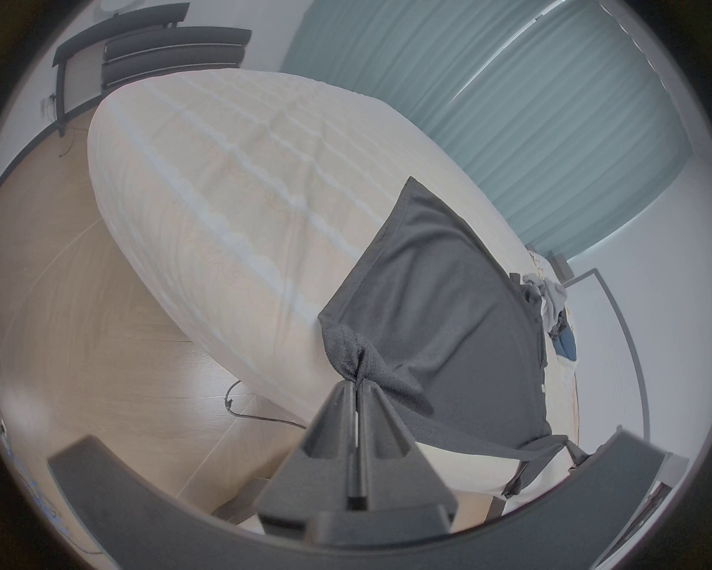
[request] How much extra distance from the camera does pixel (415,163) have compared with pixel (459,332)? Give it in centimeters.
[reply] 24.0 centimeters
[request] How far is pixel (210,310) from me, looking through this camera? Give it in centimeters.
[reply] 12.1 centimeters
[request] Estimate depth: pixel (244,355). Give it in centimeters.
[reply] 12.9 centimeters
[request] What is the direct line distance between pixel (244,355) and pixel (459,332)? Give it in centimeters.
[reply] 22.1 centimeters
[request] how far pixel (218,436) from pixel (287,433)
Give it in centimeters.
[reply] 17.5 centimeters
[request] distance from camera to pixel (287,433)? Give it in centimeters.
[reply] 39.6 centimeters
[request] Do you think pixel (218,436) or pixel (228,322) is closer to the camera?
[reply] Pixel (228,322)
